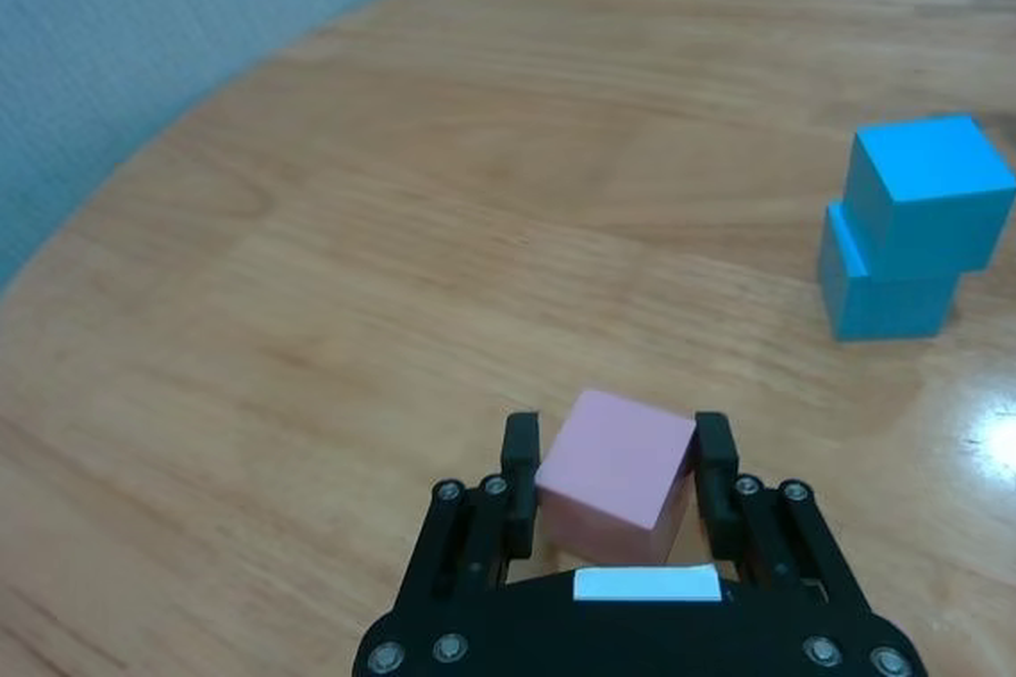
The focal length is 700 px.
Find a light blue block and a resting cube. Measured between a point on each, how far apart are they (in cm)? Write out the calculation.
Light blue block: at (931, 186), depth ~ 16.9 cm
Resting cube: at (613, 472), depth ~ 16.3 cm
Offset in the image plane ~ 10.3 cm
Depth offset = 16.9 - 16.3 = 0.6 cm
Total distance = sqrt(offset in the image plane**2 + depth offset**2) = sqrt(10.3**2 + 0.6**2) = 10.3 cm
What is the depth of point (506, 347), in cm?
23.3
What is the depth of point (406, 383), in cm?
22.9
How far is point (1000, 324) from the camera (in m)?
0.207
